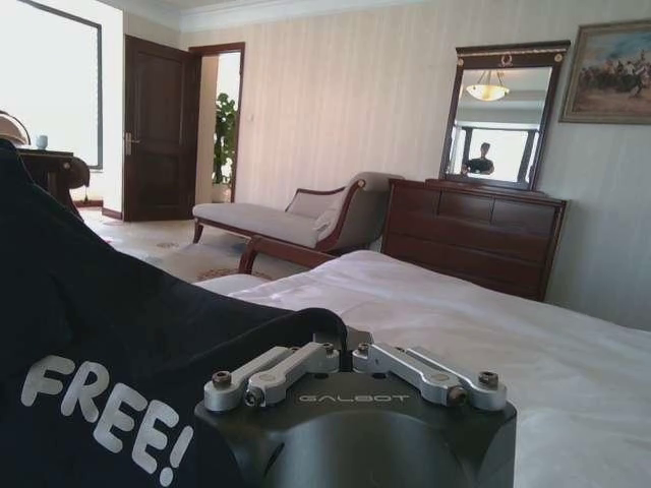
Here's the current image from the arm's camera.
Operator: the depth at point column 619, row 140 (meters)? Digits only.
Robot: 2.52
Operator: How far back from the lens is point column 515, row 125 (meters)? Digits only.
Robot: 2.81
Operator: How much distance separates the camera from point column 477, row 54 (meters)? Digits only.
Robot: 2.85
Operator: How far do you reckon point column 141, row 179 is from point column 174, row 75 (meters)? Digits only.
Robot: 1.28
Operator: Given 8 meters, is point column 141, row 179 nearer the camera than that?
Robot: yes
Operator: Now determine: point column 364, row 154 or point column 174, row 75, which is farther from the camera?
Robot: point column 174, row 75
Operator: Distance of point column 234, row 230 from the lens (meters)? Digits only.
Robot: 3.63
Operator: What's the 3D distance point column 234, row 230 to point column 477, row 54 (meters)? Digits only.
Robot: 2.41
